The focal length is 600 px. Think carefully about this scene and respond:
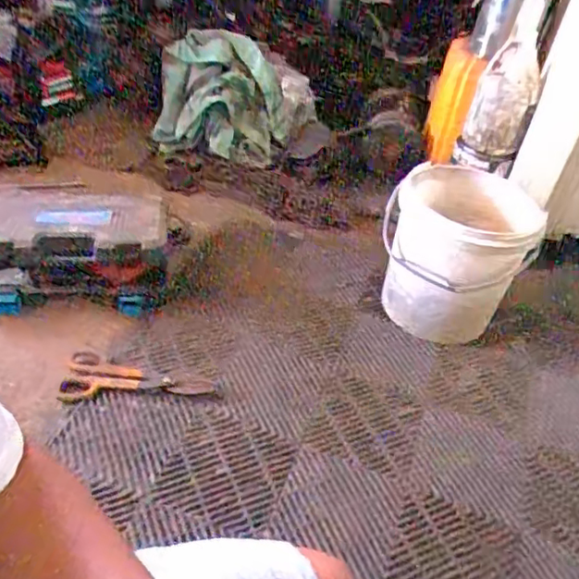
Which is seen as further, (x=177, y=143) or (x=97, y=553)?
(x=177, y=143)

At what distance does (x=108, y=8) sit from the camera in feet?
5.292

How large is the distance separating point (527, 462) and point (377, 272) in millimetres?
561

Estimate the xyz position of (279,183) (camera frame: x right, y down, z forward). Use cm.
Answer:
(-2.7, -29.0, 163.0)

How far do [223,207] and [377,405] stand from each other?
29.21 inches

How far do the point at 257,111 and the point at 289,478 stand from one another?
0.996 metres

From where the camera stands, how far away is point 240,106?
5.246 feet

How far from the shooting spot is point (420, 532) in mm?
1001

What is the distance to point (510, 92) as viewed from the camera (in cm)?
145.9

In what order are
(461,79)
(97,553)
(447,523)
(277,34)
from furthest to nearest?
(277,34)
(461,79)
(447,523)
(97,553)

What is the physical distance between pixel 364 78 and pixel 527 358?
1.027 meters

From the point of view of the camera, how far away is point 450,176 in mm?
1337

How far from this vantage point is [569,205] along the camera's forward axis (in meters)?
1.541

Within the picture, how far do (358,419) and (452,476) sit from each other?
20.1 cm

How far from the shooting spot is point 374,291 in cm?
142.3

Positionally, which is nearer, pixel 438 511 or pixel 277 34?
pixel 438 511

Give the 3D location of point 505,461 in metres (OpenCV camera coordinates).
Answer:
(0.400, 0.319, 1.102)

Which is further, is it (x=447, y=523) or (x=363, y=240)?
(x=363, y=240)

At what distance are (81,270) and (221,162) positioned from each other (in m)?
0.583

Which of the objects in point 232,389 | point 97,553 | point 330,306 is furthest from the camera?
point 330,306

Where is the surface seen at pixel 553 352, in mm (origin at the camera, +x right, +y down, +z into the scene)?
(542, 130, 1222)

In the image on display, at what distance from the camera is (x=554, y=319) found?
1.229 meters

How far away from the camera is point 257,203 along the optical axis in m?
1.624
